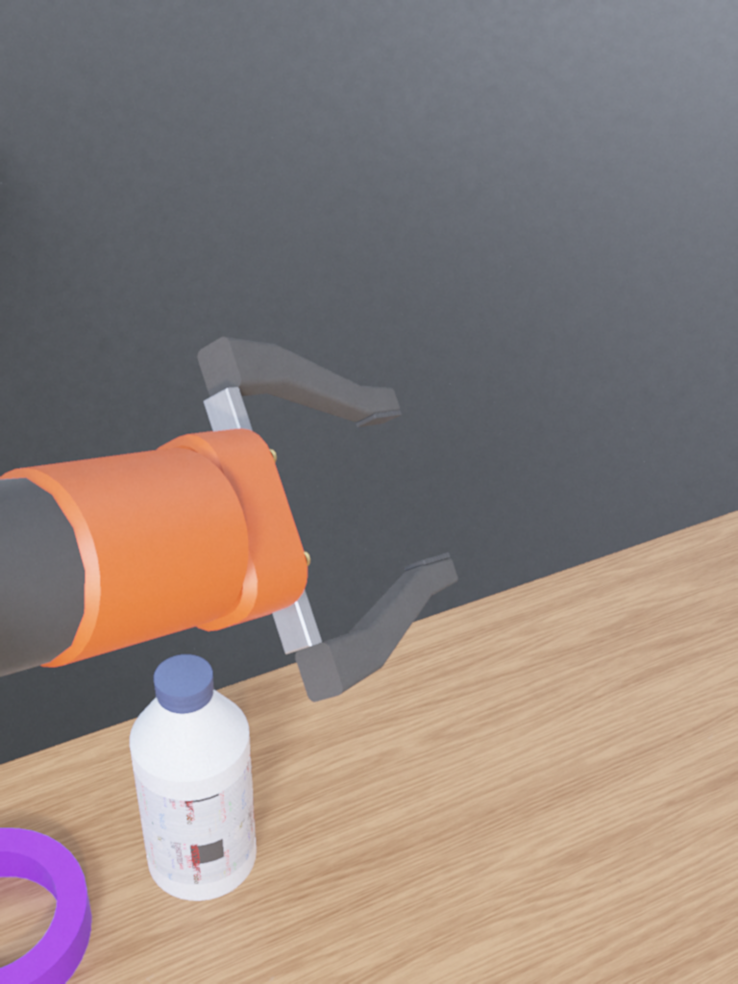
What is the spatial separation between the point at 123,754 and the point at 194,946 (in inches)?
5.82

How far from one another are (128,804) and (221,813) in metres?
0.116

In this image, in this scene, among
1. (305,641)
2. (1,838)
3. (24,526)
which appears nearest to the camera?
(24,526)

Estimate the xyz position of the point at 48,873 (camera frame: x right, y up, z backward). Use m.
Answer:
(-0.180, -0.214, -0.681)

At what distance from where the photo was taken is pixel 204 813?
64.9 cm

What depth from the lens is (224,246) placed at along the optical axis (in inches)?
109.05

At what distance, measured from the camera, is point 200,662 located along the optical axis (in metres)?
0.635

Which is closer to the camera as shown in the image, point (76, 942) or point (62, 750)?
point (76, 942)

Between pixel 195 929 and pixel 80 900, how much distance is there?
0.066m

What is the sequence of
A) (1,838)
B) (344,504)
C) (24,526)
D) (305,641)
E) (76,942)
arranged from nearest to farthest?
1. (24,526)
2. (305,641)
3. (76,942)
4. (1,838)
5. (344,504)

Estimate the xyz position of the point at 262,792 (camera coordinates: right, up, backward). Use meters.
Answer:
(-0.066, -0.187, -0.757)

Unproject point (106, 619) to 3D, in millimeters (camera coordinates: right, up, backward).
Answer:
(-68, -33, -312)

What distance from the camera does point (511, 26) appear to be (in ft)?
13.522

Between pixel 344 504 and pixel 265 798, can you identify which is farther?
pixel 344 504

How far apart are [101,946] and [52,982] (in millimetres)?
36

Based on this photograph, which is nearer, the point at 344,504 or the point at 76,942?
the point at 76,942

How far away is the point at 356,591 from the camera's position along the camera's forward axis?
1.854 metres

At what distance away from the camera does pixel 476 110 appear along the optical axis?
348.8 cm

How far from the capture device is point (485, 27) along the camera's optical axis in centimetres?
410.8

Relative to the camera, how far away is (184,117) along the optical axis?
11.147 ft

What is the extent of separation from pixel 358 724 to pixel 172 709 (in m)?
0.207

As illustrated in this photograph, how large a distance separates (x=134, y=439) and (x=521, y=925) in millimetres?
1595

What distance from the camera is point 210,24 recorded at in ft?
13.372
